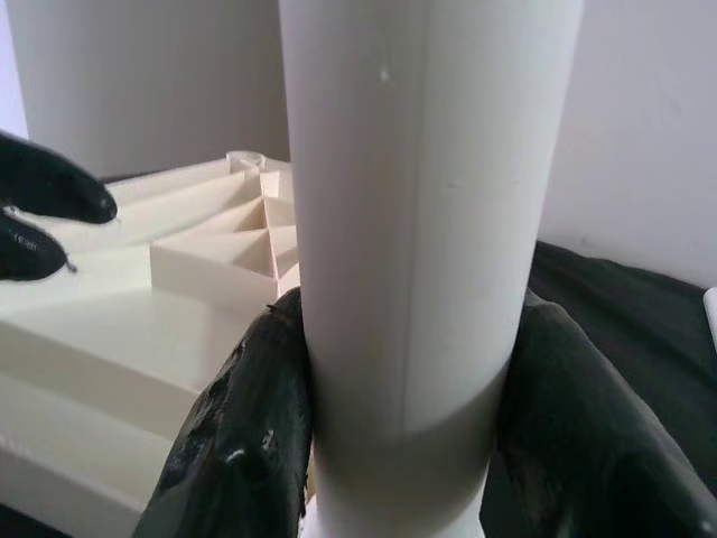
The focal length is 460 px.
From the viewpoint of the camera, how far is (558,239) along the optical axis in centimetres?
58.6

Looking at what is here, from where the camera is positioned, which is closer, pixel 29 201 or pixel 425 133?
pixel 425 133

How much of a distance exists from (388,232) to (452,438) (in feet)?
0.117

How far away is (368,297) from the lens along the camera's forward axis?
61 millimetres

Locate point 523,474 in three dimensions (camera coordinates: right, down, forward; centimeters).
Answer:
(2.4, 3.1, 6.6)

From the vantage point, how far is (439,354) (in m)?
0.063

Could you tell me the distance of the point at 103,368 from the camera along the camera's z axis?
0.222m

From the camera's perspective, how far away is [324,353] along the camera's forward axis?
7.0cm

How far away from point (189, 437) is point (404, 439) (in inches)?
1.24

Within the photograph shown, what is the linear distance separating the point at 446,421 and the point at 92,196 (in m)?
0.212

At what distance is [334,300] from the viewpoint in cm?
6.4

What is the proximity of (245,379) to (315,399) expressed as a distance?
1.7 cm

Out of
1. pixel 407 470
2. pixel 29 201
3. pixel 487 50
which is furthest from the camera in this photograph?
pixel 29 201

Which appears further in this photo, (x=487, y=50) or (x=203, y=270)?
(x=203, y=270)

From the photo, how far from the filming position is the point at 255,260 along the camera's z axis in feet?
1.329

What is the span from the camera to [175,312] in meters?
0.324

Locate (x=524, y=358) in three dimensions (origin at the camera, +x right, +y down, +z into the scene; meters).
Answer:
(0.026, 0.015, 0.069)

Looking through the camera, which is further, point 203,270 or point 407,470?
point 203,270

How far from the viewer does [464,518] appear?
3.25 inches

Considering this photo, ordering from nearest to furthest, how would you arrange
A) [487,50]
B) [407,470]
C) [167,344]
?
[487,50]
[407,470]
[167,344]

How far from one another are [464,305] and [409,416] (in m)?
0.020

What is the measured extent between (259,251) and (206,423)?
1.199 ft

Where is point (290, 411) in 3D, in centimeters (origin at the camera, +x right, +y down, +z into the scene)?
(-1.0, 2.1, 6.3)
